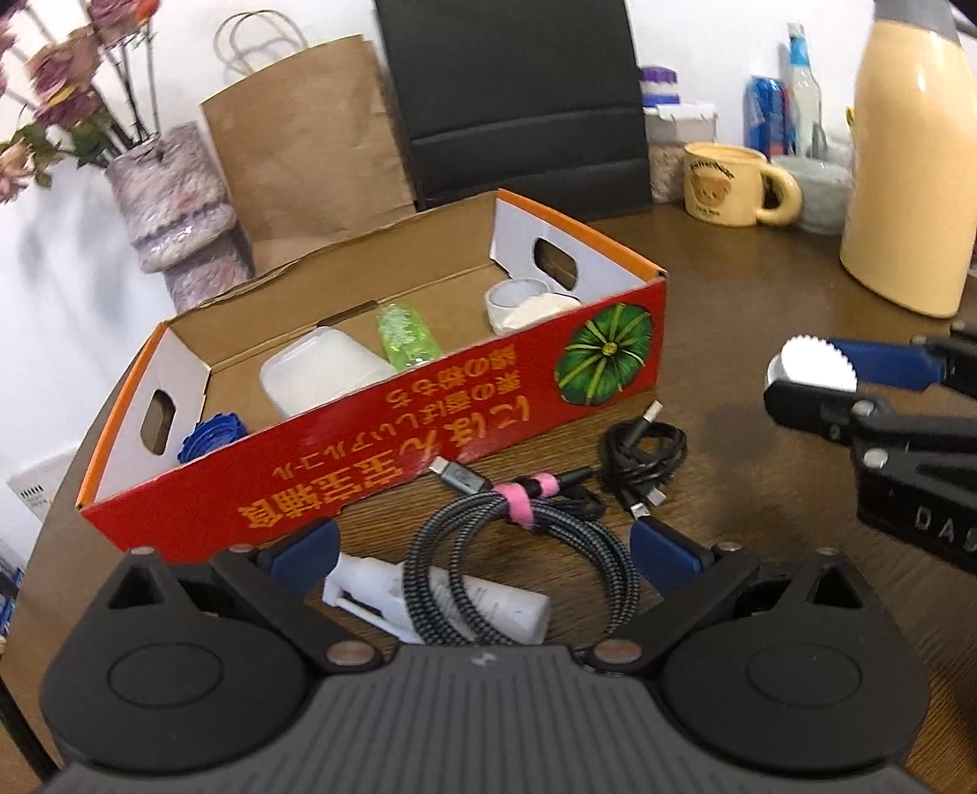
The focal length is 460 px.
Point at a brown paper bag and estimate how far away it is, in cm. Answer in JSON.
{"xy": [303, 133], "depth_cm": 40.9}
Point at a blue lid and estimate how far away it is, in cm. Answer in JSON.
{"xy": [212, 433], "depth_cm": 27.3}
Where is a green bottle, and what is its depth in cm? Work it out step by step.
Pixel: (408, 342)
Edges: (382, 342), (427, 326)
Size in pixels = sqrt((427 - 382)^2 + (342 - 326)^2) = 48 px
Real size: about 3.1 cm
Distance = focal length * real size / size in pixels = 460 * 3.1 / 48 = 29.7 cm
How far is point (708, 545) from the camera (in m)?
0.178
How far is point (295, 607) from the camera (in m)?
0.070
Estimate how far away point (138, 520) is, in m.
0.178
